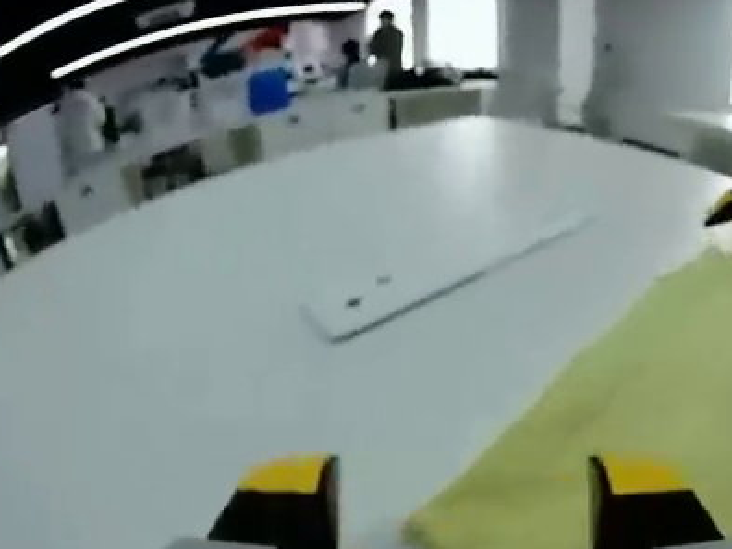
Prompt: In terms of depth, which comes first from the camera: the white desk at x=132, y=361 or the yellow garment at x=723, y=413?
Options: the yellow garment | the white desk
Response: the yellow garment

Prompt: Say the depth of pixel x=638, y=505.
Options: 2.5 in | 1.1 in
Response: 2.5 in

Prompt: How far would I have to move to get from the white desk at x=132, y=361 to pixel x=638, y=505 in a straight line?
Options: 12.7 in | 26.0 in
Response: 12.7 in

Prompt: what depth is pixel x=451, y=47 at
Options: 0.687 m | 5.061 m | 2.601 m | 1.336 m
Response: 5.061 m

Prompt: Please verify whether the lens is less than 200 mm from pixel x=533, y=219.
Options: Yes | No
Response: No

